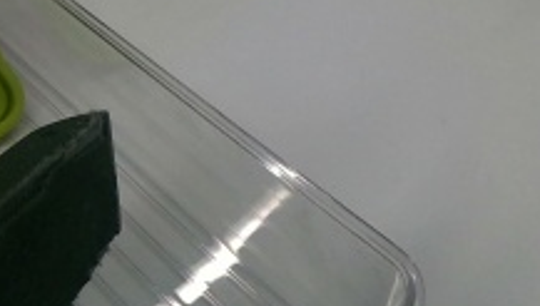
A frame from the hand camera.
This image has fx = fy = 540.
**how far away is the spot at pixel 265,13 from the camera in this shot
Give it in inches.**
approx. 10.4 in

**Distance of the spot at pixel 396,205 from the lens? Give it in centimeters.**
approx. 20.2 cm

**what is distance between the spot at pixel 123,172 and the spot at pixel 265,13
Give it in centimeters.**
approx. 10.6 cm

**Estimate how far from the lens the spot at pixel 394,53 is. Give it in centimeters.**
approx. 24.7 cm

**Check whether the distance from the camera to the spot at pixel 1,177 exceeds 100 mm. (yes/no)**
no

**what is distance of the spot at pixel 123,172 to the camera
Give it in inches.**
approx. 8.3 in

